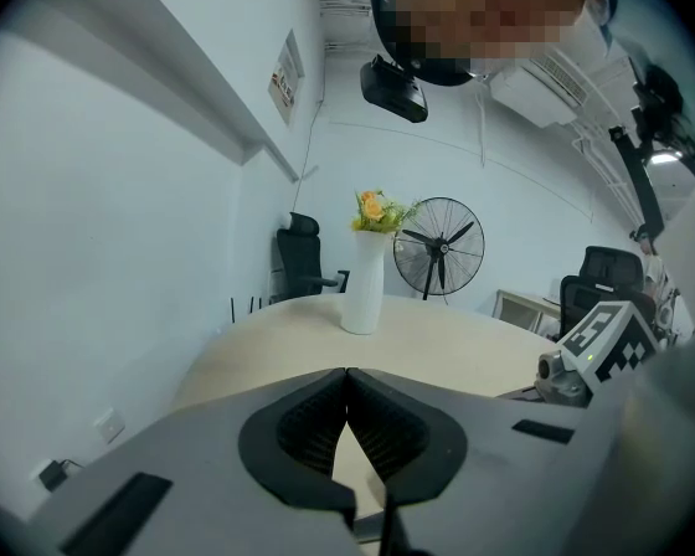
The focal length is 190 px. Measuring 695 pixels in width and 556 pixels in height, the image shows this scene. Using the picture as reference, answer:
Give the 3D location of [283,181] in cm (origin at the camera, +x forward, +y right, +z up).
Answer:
(132.0, -49.6, 75.4)

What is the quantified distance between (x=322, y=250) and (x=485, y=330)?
147.8 centimetres

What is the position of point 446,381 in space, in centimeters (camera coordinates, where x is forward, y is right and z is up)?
(29.0, 17.7, -18.6)

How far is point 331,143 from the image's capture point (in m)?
1.57

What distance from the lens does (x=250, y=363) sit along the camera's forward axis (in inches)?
11.15

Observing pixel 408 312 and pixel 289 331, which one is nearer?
pixel 289 331

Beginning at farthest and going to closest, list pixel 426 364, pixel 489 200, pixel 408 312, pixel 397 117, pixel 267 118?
pixel 489 200
pixel 397 117
pixel 267 118
pixel 408 312
pixel 426 364

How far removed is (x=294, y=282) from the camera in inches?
53.80

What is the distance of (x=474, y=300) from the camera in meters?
1.90

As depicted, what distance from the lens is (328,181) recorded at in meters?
1.64

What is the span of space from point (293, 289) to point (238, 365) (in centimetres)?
111.5

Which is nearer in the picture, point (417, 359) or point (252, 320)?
point (417, 359)

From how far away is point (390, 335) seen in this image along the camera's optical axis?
45.8cm

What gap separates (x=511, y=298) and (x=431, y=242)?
4.039 feet

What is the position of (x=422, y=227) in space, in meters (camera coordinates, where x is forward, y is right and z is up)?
(1.448, 0.615, 0.411)

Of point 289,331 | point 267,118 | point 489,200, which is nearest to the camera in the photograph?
point 289,331

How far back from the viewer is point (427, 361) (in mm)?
350

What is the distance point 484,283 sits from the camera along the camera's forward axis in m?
1.86

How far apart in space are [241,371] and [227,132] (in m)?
1.05

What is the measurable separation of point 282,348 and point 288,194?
4.773ft

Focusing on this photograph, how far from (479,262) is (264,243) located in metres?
1.73

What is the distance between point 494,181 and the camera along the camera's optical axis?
5.460 ft

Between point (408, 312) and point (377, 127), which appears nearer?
point (408, 312)
